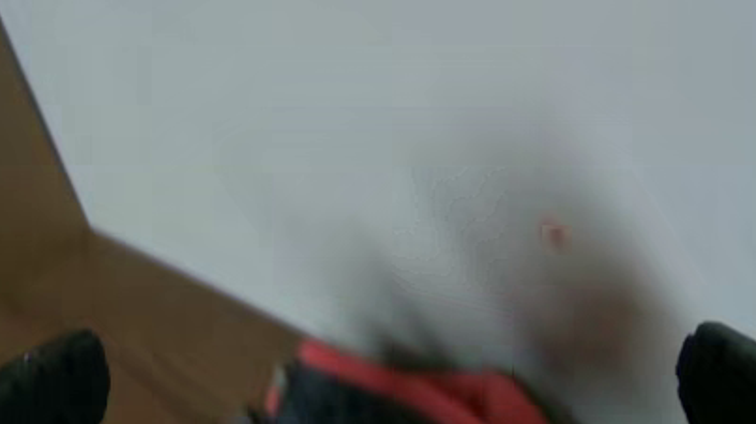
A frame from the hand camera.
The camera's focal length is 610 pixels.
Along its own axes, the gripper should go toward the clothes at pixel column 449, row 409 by 2.5 cm right and 16.2 cm down.
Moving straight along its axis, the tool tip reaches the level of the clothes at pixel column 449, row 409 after 12.7 cm.
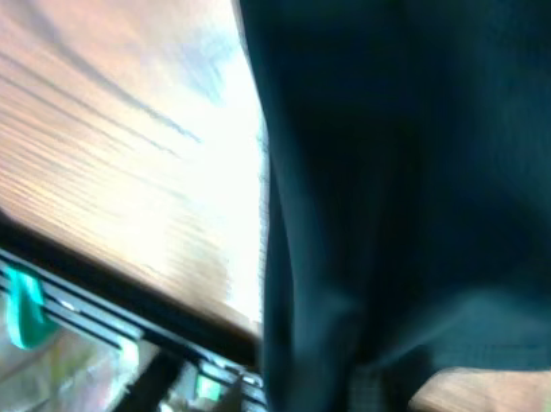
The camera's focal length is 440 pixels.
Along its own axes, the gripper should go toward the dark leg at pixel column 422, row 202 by 4.3 cm right and 1.5 cm up.
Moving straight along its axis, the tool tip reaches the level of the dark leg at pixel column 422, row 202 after 8.7 cm.
